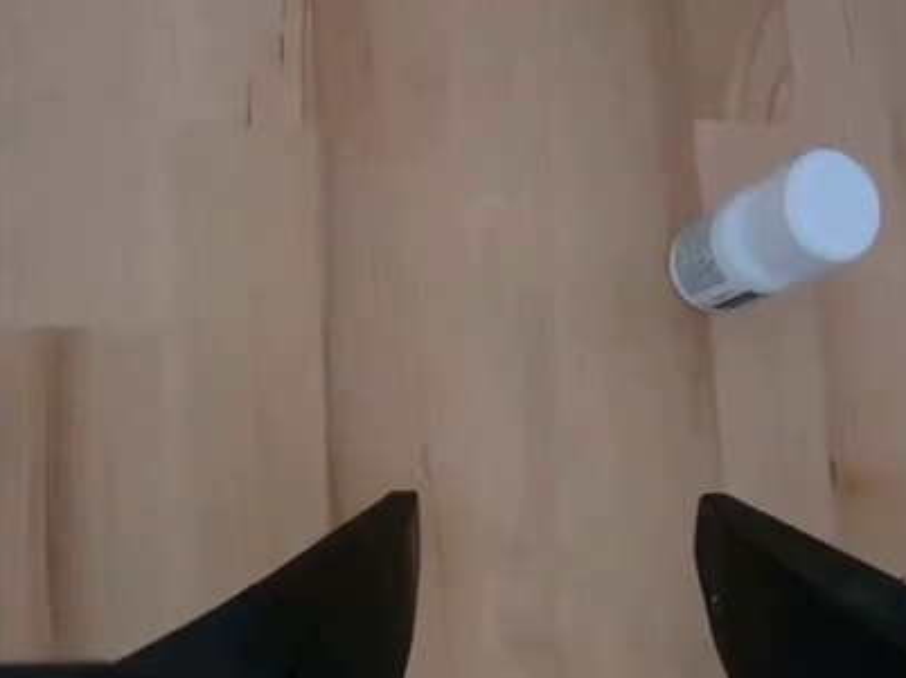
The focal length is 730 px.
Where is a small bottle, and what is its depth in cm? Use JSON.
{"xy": [794, 228], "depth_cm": 20.6}
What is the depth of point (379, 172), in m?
0.24
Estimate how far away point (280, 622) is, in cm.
6.6
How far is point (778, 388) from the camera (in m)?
0.27
